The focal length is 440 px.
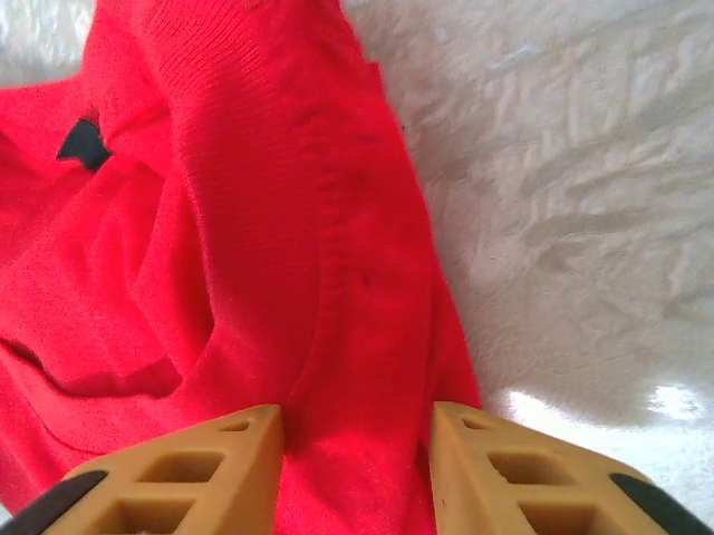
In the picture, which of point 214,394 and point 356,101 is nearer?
point 356,101

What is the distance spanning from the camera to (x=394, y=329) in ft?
0.284

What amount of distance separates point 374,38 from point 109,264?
8.8 cm

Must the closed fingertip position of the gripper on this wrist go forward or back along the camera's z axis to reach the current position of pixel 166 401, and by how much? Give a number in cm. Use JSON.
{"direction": "forward", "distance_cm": 2.1}

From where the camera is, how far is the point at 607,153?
0.074m

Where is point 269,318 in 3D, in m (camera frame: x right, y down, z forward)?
(-0.017, 0.011, 0.089)

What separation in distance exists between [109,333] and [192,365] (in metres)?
0.035

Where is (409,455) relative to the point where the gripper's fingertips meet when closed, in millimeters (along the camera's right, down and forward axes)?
(11, 6, -3)

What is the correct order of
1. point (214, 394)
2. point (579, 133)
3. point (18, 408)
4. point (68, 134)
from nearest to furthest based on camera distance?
point (579, 133)
point (214, 394)
point (68, 134)
point (18, 408)

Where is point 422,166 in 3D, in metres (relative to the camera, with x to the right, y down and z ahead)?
(0.014, -0.020, 0.090)

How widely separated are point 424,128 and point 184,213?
55 mm

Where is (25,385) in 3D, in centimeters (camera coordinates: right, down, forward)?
(-11.5, 4.2, 15.2)

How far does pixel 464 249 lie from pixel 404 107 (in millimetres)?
31

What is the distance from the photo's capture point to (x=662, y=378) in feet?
0.268

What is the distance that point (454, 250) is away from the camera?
0.305ft

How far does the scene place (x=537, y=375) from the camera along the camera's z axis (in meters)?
0.094

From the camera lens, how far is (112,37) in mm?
100

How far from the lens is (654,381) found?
0.272 ft

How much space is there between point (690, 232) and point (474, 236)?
3.6 centimetres

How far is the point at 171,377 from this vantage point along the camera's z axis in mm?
121

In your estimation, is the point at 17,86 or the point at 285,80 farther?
the point at 17,86

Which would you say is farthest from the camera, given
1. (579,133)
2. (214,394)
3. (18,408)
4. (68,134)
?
(18,408)

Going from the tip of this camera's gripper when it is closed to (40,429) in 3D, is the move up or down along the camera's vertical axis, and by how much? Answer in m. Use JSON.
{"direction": "down", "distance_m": 0.027}

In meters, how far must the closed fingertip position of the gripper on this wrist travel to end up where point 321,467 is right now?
0.014

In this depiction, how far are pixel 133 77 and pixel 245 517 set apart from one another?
0.095 meters

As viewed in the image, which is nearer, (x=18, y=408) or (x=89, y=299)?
(x=89, y=299)

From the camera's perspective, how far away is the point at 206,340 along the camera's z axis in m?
0.105
